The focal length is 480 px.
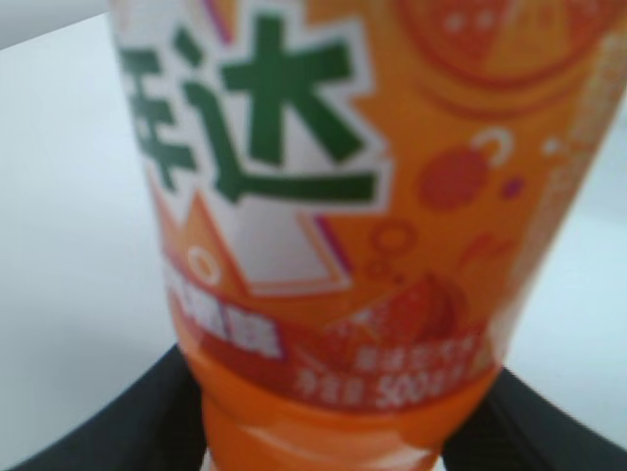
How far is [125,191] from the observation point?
0.849 feet

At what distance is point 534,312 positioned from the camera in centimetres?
20.1

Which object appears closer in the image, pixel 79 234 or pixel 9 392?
pixel 9 392

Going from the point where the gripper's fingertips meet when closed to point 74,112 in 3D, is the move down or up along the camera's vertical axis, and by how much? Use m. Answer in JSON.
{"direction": "up", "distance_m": 0.106}

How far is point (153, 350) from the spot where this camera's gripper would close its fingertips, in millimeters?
91

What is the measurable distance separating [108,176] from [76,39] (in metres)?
0.220

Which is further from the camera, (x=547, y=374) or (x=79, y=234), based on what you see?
(x=79, y=234)

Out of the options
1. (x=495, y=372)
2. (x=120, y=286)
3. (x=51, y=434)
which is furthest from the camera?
(x=120, y=286)

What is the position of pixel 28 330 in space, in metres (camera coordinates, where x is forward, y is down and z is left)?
(0.188, 0.043, 0.110)

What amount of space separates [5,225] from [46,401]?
0.352ft

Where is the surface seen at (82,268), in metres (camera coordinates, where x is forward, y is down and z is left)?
(0.215, 0.022, 0.102)

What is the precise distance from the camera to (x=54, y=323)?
191 mm

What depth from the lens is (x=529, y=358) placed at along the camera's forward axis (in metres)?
0.184

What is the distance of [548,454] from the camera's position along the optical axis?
6.9cm

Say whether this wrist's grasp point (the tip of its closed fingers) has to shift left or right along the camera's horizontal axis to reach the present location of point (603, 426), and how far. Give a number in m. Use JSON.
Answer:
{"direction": "right", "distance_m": 0.095}

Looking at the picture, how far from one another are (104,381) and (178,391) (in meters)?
0.098

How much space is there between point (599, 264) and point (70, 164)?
0.918 feet

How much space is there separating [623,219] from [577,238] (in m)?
0.034

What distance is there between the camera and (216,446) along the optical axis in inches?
3.76

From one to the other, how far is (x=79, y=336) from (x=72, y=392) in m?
0.024

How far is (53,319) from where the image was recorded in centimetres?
19.2

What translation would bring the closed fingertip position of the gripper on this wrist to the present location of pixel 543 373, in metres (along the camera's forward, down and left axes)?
(0.059, 0.021, -0.082)

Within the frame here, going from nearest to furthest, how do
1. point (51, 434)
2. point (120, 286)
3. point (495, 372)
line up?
point (495, 372)
point (51, 434)
point (120, 286)

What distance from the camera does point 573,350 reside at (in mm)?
187

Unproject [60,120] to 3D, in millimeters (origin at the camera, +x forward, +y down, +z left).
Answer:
(314, -64, 164)

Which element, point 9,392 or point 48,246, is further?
point 48,246

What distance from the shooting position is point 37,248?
0.223 m
